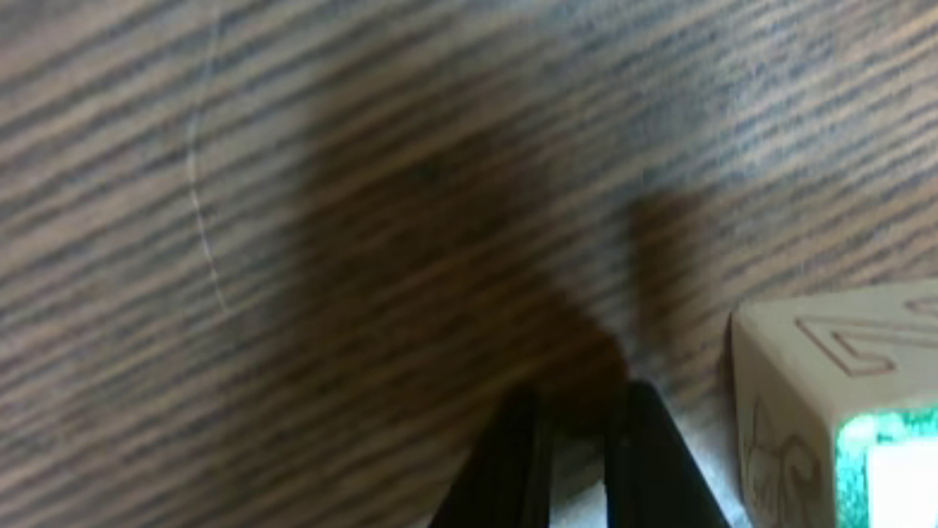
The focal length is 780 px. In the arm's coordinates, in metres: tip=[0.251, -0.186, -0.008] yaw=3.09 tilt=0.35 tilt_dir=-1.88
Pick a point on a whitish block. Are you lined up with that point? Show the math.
Whitish block: pixel (936, 426)
Spot straight below the gripper: (559, 416)
Offset right in the picture ≈ 0.031 m
Offset up in the picture ≈ 0.013 m
Picture right, in the arm's axes = (cos(yaw), sin(yaw)) = (cos(3.09), sin(3.09)) = (-0.999, 0.052)
Picture up, in the arm's axes = (-sin(yaw), cos(yaw)) = (-0.052, -0.999)
Move = offset right · picture right + offset up · picture up = 0.031 · (-0.999, 0.052) + 0.013 · (-0.052, -0.999) = (-0.032, -0.011) m
New position = tip + move = (0.251, -0.186) + (-0.032, -0.011) = (0.219, -0.197) m
Distance to move = √((-0.032)² + (-0.011)²) = 0.034 m
Lined up (within 0.02 m)? 0.034 ≥ 0.02, so no
